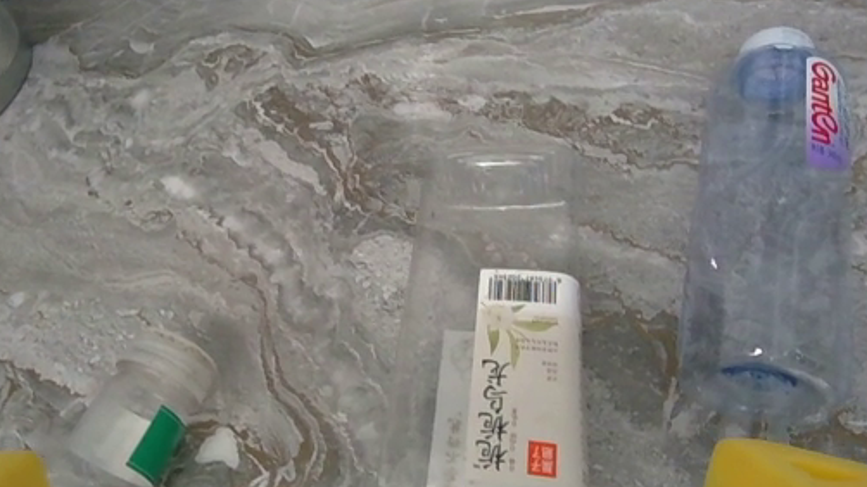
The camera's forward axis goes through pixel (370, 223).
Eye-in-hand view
Express the blue-labelled bottle's location in a fingertip-centered frame whose axes match the camera (x right, y down, z forward). Units: millimetres.
Answer: [140, -29, 140]
Describe the white label's position with the gripper's fingertips as the reference point: three values x, y, z in millimetres, camera axes x right, y down, z forward.
Answer: [45, 23, 136]
